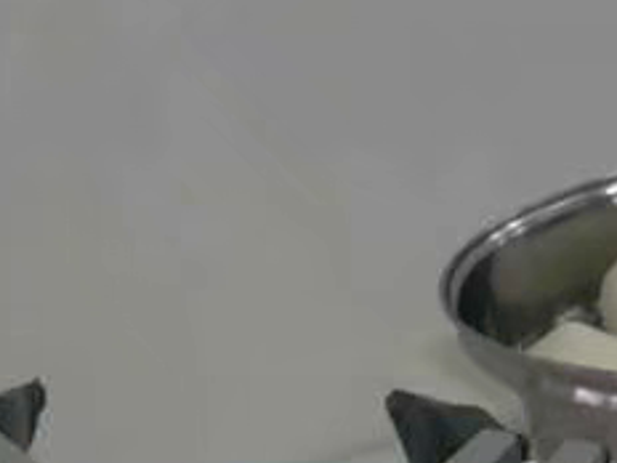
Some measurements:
measured depth of the spot at (432, 19):
0.68 m
the spot at (402, 363) distance to camera:
0.75 m
nearer to lens (the spot at (541, 262) / the spot at (413, 166)):
The spot at (541, 262)
